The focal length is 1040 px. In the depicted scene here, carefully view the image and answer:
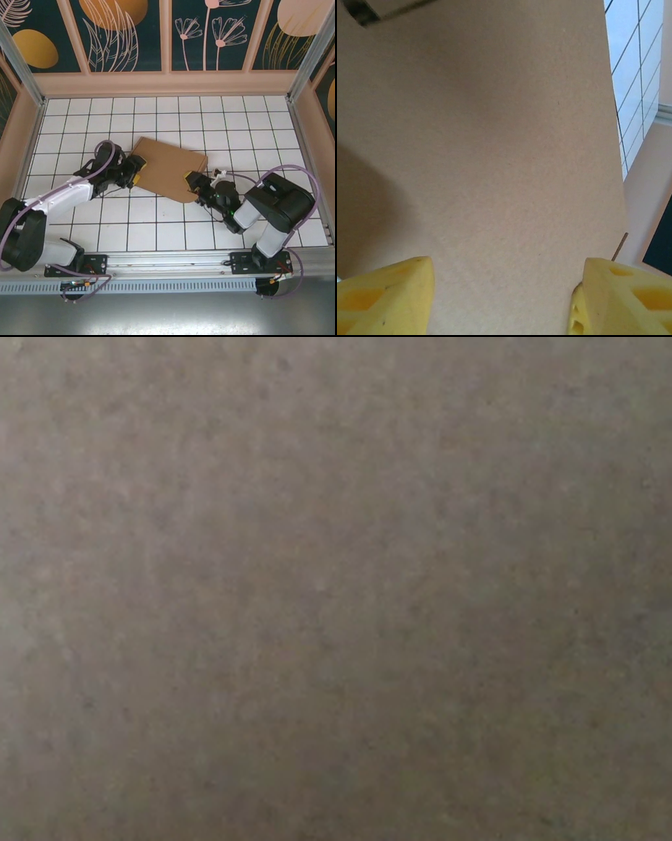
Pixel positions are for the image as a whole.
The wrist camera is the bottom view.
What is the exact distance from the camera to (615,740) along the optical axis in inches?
2.16

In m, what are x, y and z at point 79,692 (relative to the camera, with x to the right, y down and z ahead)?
(-0.013, 0.005, 0.051)

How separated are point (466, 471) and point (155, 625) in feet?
0.056

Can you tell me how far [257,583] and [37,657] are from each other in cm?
1.2

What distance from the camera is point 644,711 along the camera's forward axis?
5.5 centimetres

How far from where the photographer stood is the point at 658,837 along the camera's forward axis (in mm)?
56

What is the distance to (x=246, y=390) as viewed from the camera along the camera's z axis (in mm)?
50

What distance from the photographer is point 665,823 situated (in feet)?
0.183

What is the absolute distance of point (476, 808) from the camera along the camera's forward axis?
5.4 cm

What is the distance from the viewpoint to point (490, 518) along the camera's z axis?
0.053 metres

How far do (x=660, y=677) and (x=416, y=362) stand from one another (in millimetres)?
20

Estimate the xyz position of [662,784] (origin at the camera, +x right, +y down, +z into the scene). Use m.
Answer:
(0.016, 0.010, 0.055)

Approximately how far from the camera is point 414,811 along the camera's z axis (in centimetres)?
5.4

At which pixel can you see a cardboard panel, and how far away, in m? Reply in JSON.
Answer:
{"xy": [191, 434], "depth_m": 0.050}
